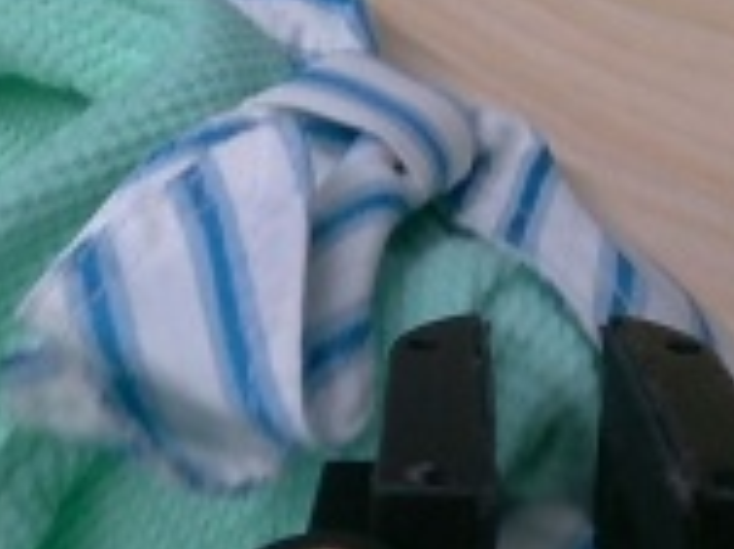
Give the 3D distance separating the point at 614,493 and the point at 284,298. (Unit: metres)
It comes to 0.035 m.
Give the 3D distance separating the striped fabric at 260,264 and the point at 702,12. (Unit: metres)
It comes to 0.106 m.
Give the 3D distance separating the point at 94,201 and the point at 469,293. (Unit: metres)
It comes to 0.042 m.
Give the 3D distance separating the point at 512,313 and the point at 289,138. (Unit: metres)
It comes to 0.031 m.
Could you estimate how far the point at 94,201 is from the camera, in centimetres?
About 11.8 cm from the camera.
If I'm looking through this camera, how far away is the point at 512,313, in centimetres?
Roughly 11.5 cm.
